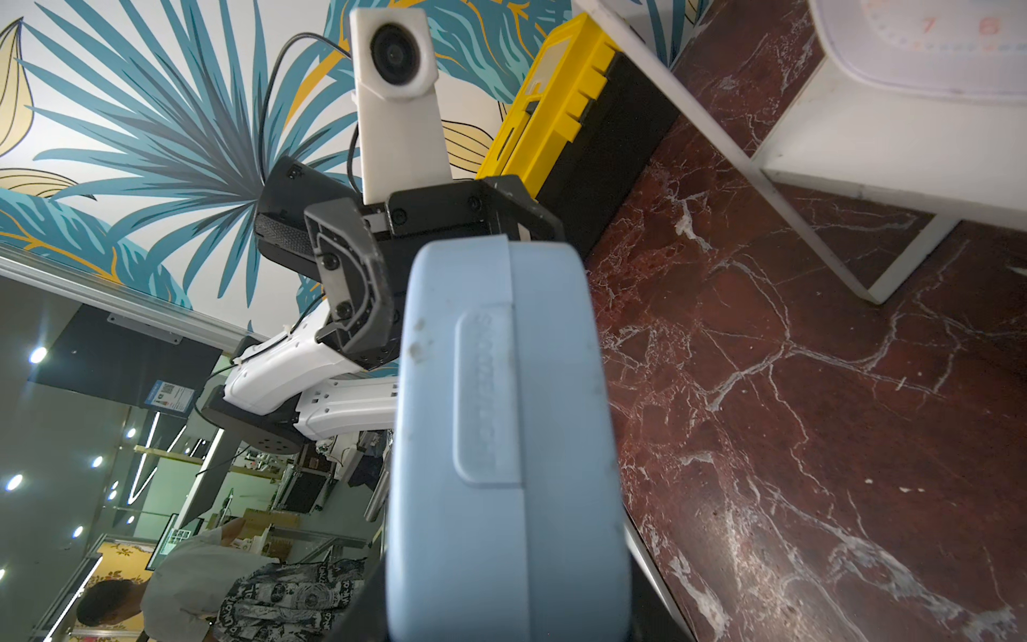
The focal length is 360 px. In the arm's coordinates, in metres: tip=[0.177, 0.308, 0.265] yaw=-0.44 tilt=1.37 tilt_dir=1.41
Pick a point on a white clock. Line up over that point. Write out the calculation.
White clock: at (928, 47)
Where the gripper would land: (869, 616)
Error right in the image ≈ 0.147 m
Error up in the image ≈ 0.120 m
Image right, in the arm's axes = (cos(yaw), sin(yaw)) = (cos(-0.44), sin(-0.44)) = (0.905, -0.426)
Image up, in the arm's axes = (-sin(yaw), cos(yaw)) = (0.426, 0.905)
Move = error right × image right + error up × image up = 0.147 × (0.905, -0.426) + 0.120 × (0.426, 0.905) = (0.184, 0.046) m
New position = tip + move = (0.177, 0.308) + (0.184, 0.046) = (0.361, 0.354) m
Distance to move = √(0.184² + 0.046²) = 0.190 m
Lined up to begin with (within 0.02 m)? 0.190 ≥ 0.02, so no
